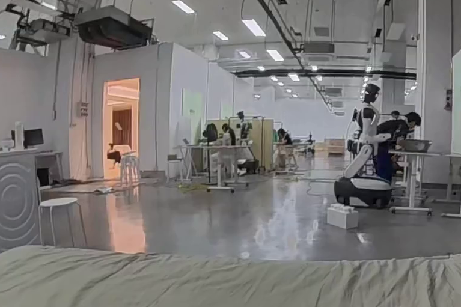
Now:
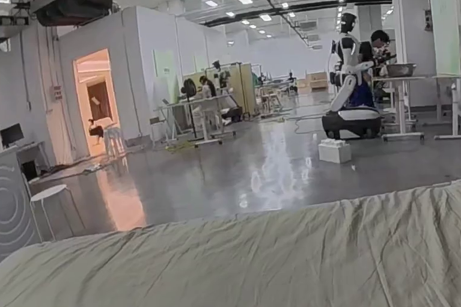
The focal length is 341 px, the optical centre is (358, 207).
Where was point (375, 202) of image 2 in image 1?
[374, 266]
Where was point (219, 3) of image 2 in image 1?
[252, 55]
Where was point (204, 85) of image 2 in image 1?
[225, 132]
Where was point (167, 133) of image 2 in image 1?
[182, 172]
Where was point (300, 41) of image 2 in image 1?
[323, 105]
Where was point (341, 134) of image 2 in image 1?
[350, 201]
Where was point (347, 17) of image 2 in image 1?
[371, 87]
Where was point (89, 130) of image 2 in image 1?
[108, 153]
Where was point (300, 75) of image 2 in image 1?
[319, 138]
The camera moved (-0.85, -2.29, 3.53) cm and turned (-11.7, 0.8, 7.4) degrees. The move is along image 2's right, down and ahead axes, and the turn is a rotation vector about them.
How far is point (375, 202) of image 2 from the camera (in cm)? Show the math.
Same point in image 1: (374, 266)
Lens distortion: small
Corrected for the turn = (374, 266) rotated by (11.7, -0.8, -7.4) degrees = (372, 194)
Shift in y = 194 - 202 = -8 px, too small to triangulate
Depth: about 93.5 cm
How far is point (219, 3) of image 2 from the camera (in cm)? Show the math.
Same point in image 1: (252, 55)
Lens distortion: too large to triangulate
Depth: about 626.0 cm
